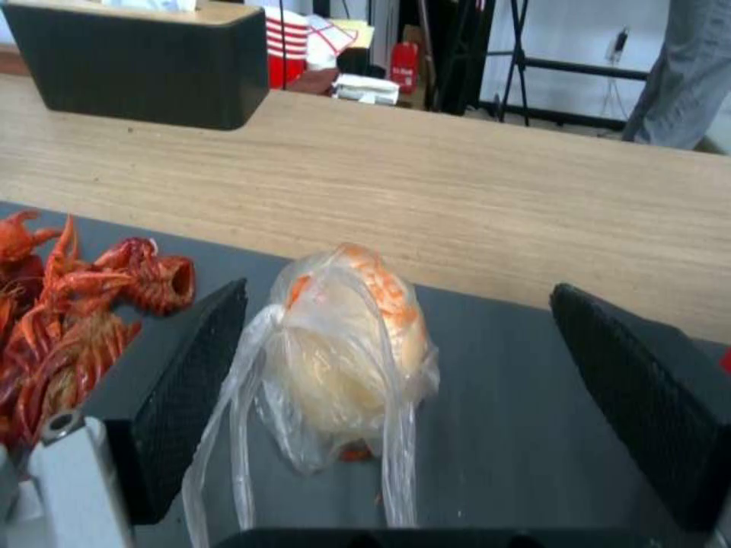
Nearer to camera: pixel (78, 436), or pixel (496, 507)?

pixel (78, 436)

Give me the range from the camera to pixel (209, 152). [meters] Digits only.

0.353

Has pixel (350, 492) got more than 0.2 m of space between it and the camera? True or false?

False.

